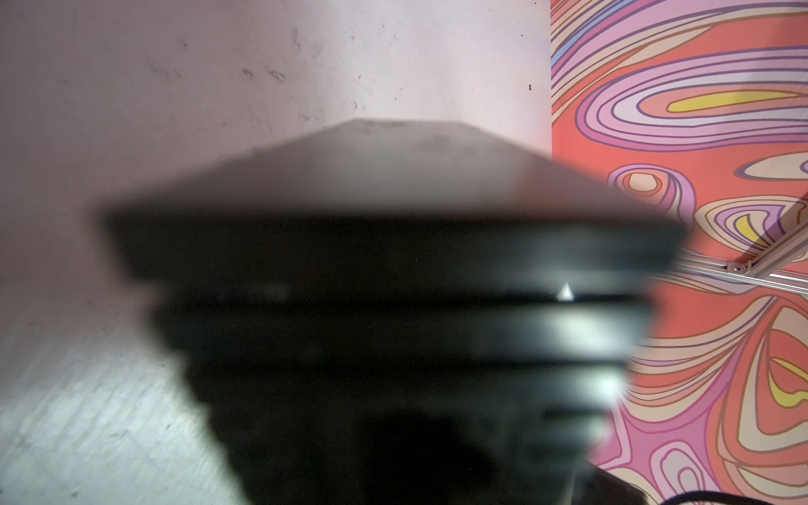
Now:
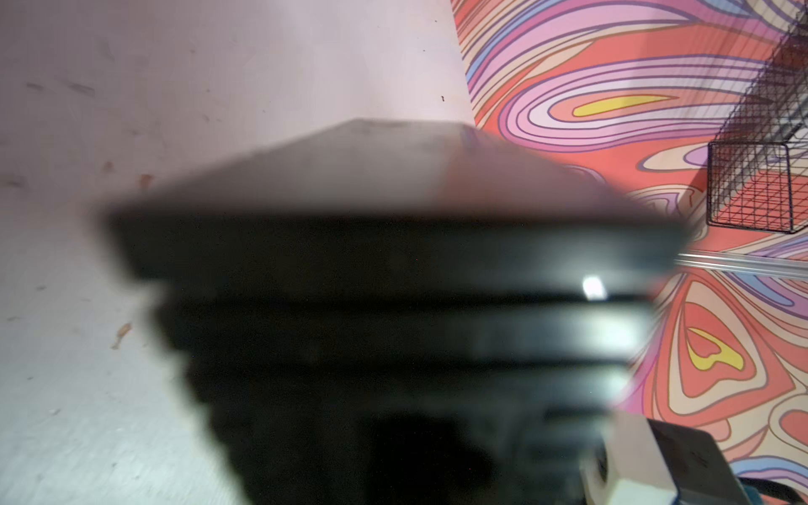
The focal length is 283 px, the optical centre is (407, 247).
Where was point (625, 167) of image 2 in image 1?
[721, 172]
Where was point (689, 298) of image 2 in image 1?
[777, 325]
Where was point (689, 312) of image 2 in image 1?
[774, 340]
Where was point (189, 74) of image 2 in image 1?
[350, 56]
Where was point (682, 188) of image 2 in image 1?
[790, 201]
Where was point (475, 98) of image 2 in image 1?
[555, 87]
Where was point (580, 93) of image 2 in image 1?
[683, 85]
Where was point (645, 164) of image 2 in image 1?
[747, 170]
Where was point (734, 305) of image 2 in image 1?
out of view
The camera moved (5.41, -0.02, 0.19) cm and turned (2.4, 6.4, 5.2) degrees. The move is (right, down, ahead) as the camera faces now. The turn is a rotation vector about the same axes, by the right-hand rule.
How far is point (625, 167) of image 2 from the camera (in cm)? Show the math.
Match in image 1: (721, 172)
Lens distortion: small
Corrected for the turn = (721, 172) rotated by (-2.4, -6.4, -5.2) degrees = (649, 168)
Disparity in x = 649 - 625 = 24 px
Pixels from centre = 649 - 407 = 242 px
Depth = (focal length * move right - pixels from centre * move ahead) / disparity = (283 * 5.41 - 242 * 0.19) / 24 = (1531.03 - 45.98) / 24 = 1485.05 / 24 = 61.9 cm
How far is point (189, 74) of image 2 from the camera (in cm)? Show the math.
Match in image 1: (350, 56)
Lens distortion: small, but non-square pixels can throw off triangulation
Depth by eye: about 13.6 cm
